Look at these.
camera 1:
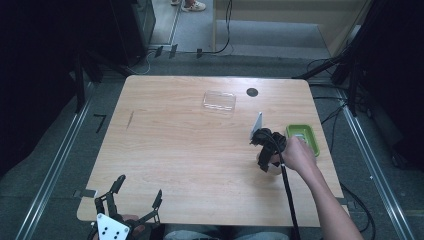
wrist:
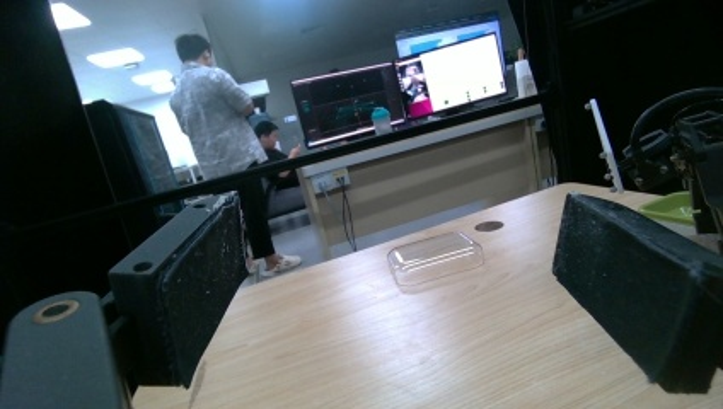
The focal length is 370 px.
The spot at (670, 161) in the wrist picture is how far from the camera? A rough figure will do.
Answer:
roughly 11 inches
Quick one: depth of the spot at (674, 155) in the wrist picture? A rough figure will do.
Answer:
roughly 11 inches
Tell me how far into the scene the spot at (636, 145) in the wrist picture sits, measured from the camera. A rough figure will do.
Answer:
roughly 11 inches
